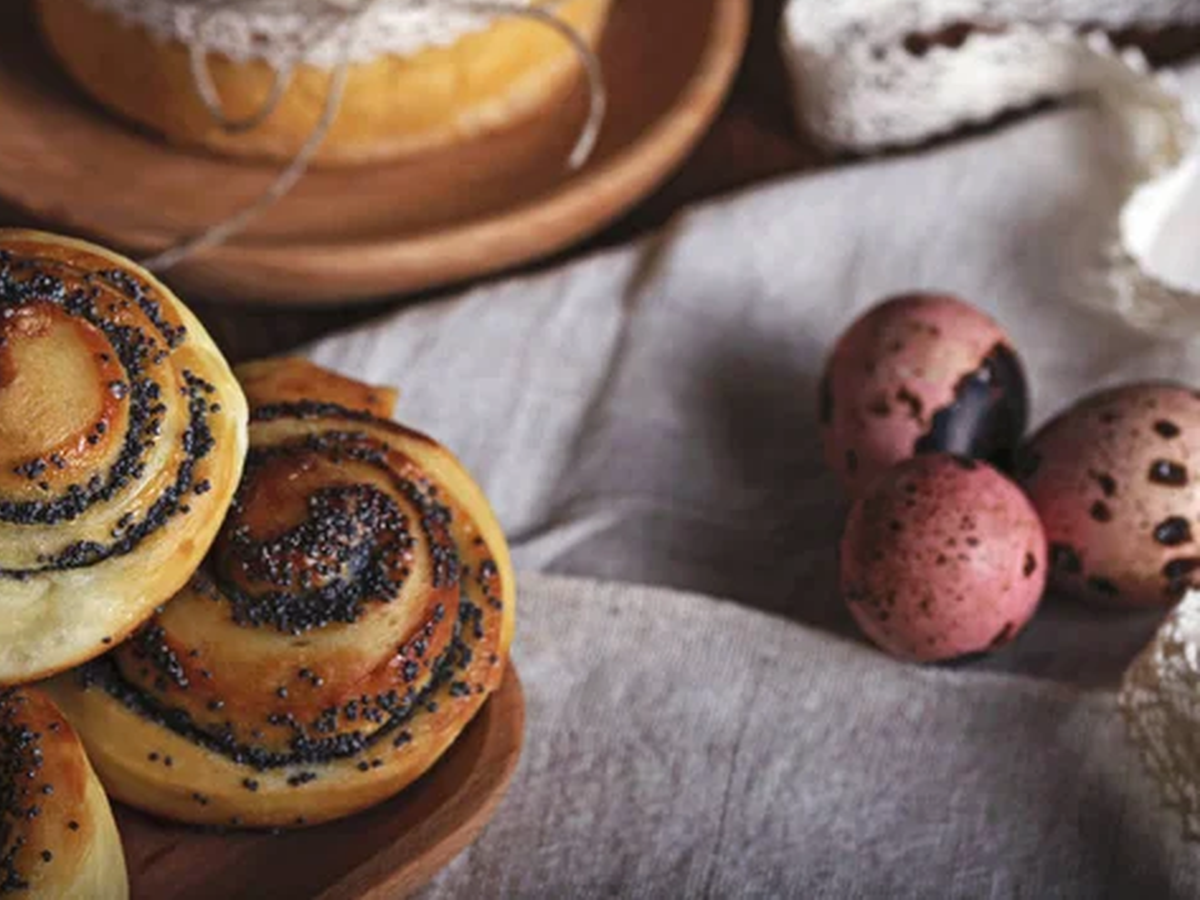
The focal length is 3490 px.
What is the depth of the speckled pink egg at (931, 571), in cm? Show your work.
Opposite edges: (839, 558), (1048, 558)
True span ≈ 2.8 cm
Span in pixels = 1048 − 839 = 209 px
Depth = focal length × true span / span in pixels = 3490 × 2.8 / 209 = 46.8 cm
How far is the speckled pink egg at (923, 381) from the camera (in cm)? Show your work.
Opposite edges: (817, 393), (1029, 393)
True span ≈ 3.0 cm
Span in pixels = 1029 − 817 = 212 px
Depth = focal length × true span / span in pixels = 3490 × 3.0 / 212 = 49.4 cm
